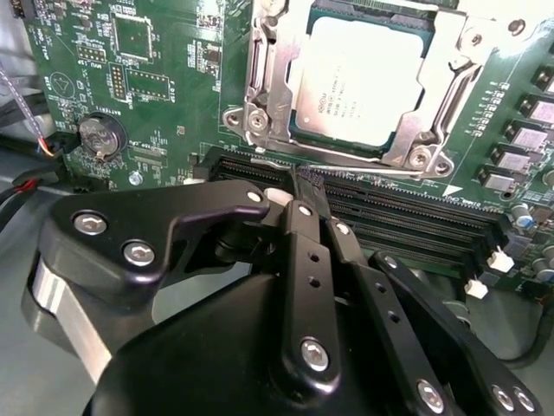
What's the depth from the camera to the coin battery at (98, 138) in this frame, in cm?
16.9 cm
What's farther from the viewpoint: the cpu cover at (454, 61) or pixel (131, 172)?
Pixel (131, 172)
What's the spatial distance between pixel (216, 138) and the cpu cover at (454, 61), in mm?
102 mm
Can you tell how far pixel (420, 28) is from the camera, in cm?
11.4 cm
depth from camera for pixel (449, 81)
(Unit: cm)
12.3 cm
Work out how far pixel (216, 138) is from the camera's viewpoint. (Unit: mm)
163 mm
